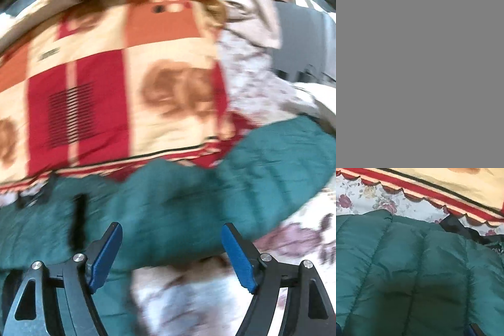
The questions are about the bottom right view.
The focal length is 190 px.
Distance of the spot at pixel (387,219) from the lens (m)? Round it. 0.25
Say the depth of the spot at pixel (437,187). (Unit: m) Round it. 0.29
How far is the spot at pixel (478,237) from me, looking through this camera (m)? Round it. 0.31
Which is at a greater distance from the camera, the spot at pixel (385,183) or the spot at pixel (349,266)? spot at pixel (385,183)
Range to the spot at pixel (493,292) (m)? Round it. 0.17
What's the depth to the spot at pixel (353,206) (m)? Round it. 0.30
